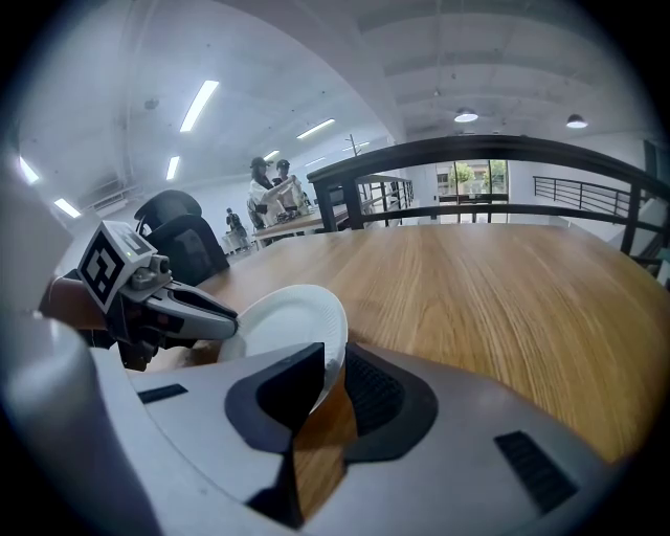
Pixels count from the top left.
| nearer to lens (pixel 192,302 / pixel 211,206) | Pixel 192,302. |
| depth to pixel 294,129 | 12.9 feet. |
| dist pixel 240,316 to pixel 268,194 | 5.7 feet. |
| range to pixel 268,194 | 5.2 feet. |
